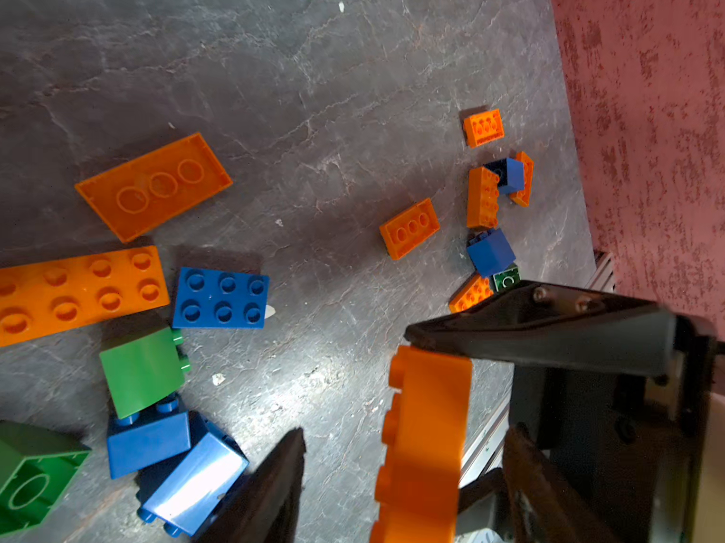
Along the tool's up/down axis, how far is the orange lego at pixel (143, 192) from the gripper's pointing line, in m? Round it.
Should be 0.04 m up.
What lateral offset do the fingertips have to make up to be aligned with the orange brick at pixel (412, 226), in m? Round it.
0.01 m to the right to line up with the orange brick at pixel (412, 226).
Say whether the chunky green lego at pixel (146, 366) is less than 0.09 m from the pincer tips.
nope
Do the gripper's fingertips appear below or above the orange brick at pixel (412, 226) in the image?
The gripper's fingertips appear below the orange brick at pixel (412, 226) in the image.
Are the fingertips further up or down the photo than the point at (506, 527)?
The fingertips are further up in the photo.
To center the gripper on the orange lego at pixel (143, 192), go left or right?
Left for the orange lego at pixel (143, 192).
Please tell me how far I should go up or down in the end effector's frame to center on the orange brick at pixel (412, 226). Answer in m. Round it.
The TCP, moving up or down in gripper coordinates to center on the orange brick at pixel (412, 226), needs to go 0.02 m down.
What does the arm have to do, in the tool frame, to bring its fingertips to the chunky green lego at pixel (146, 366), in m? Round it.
The TCP reaches the chunky green lego at pixel (146, 366) after a tool-frame translation of 0.13 m to the left, 0.03 m down and 0.06 m forward.
